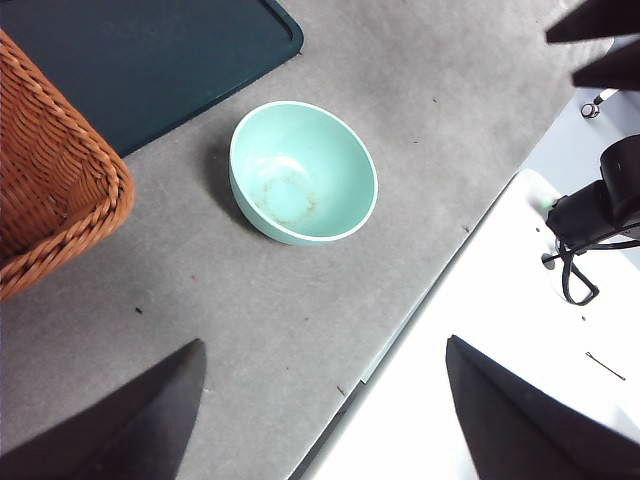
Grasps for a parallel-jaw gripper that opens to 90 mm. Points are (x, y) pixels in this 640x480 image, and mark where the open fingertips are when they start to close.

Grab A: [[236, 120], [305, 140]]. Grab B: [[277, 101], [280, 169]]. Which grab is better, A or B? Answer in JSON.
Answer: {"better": "B", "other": "slips"}

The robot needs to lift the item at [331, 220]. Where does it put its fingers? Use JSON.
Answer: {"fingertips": [[304, 213], [350, 270]]}

